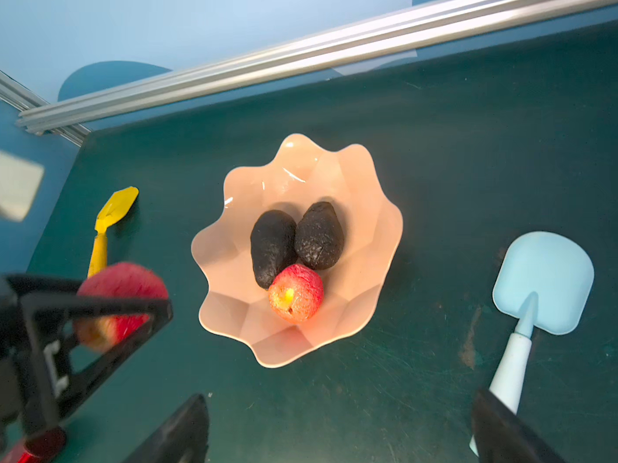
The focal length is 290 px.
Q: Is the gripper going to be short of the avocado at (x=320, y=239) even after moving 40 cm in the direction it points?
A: no
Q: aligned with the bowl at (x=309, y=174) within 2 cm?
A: no
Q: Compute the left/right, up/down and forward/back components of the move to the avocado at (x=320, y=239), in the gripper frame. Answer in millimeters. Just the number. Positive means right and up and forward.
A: -15, -46, 242
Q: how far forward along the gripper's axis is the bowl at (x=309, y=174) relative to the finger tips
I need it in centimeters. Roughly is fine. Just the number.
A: 32
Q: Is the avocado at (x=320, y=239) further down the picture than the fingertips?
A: no
